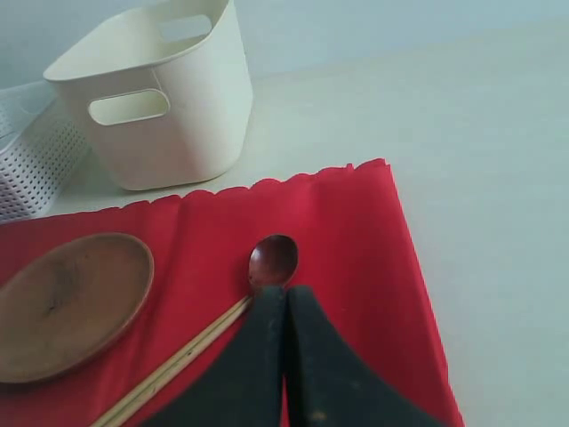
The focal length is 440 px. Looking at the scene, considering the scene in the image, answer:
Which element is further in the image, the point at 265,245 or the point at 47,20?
the point at 47,20

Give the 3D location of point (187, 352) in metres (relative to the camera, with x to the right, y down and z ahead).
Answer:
(-0.067, 0.109, 0.308)

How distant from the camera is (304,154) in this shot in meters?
0.485

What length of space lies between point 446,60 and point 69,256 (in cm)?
51.0

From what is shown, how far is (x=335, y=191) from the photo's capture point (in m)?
0.406

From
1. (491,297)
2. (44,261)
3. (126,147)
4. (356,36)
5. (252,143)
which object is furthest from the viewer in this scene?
(356,36)

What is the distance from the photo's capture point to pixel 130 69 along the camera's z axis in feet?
1.288

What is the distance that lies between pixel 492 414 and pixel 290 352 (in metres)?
0.199

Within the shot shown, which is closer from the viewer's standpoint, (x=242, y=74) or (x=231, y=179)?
(x=231, y=179)

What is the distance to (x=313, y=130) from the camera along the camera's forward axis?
52.1cm

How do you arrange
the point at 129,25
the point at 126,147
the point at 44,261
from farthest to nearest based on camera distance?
the point at 129,25 → the point at 126,147 → the point at 44,261

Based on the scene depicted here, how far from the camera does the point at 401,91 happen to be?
54.8 cm

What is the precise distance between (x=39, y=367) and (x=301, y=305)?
30.4 centimetres

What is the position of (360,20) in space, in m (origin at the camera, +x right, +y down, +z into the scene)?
(0.110, -0.248, 0.625)

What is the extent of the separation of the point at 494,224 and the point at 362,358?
156 mm

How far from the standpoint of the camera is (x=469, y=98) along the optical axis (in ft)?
1.640

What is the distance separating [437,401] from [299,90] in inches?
17.99

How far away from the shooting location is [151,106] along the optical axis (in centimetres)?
54.9

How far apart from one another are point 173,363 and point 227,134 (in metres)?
0.249

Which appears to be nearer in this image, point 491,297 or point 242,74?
point 491,297

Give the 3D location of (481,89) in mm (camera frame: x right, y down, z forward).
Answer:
(228, -123, 508)

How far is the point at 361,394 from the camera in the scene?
69mm

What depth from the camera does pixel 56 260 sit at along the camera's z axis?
0.411m
